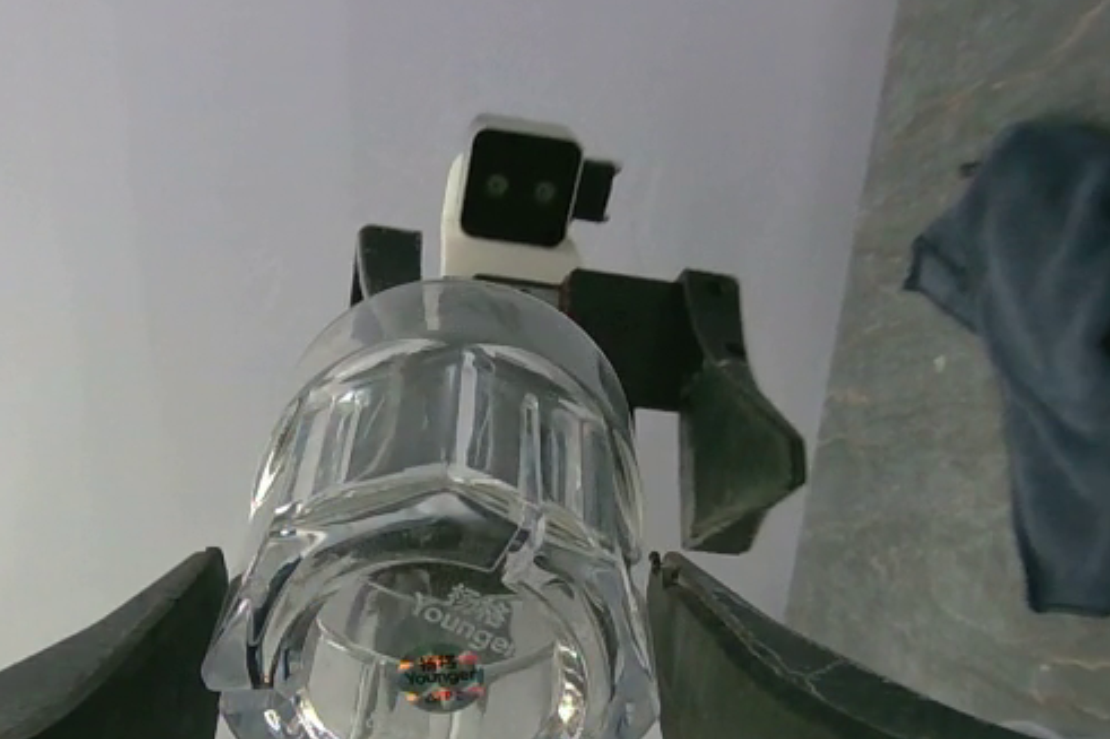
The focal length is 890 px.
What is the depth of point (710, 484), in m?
0.266
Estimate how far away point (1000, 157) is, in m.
0.426
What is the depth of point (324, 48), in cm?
66.8
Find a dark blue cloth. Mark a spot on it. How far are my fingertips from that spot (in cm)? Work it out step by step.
Where the fingertips would meet: pixel (438, 577), depth ≈ 14.9 cm
Dark blue cloth: pixel (1034, 258), depth ≈ 40.7 cm
Ahead = object depth - fingertip depth = 40.7 - 14.9 = 25.8 cm
Right of the fingertips ≈ 27.4 cm
Down from the fingertips ≈ -11.9 cm
Total distance = sqrt(ahead^2 + right^2 + down^2) = sqrt(25.8^2 + 27.4^2 + (-11.9)^2) = 39.5 cm
